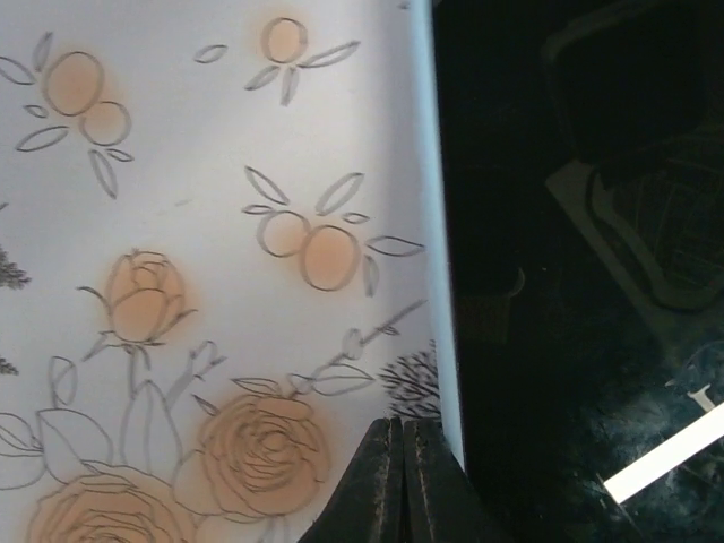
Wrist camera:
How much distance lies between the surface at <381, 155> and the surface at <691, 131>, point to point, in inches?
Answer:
2.1 inches
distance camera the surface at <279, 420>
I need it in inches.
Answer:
4.0 inches
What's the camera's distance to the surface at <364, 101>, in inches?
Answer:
3.7 inches
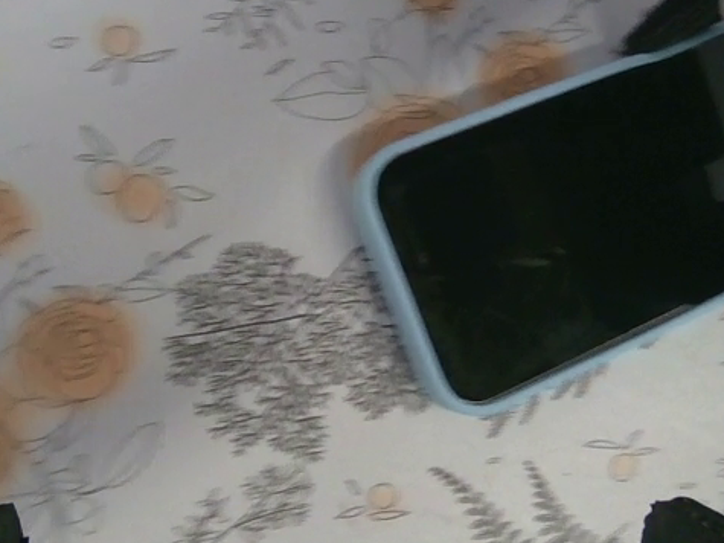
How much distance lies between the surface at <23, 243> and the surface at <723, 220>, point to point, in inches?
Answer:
7.7 inches
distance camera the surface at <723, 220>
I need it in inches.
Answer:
7.9 inches
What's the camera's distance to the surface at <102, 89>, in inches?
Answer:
6.7 inches
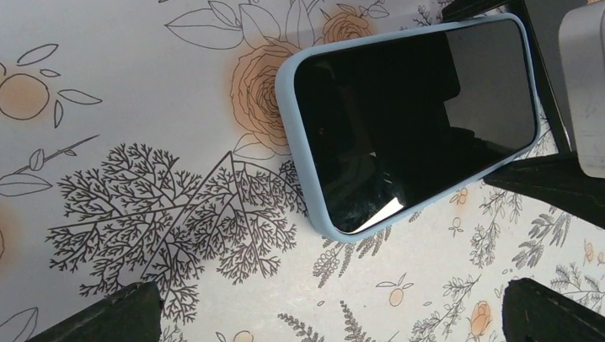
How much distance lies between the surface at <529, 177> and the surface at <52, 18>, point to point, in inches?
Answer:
7.6 inches
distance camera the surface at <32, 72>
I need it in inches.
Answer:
4.1 inches
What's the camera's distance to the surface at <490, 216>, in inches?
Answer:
7.8 inches
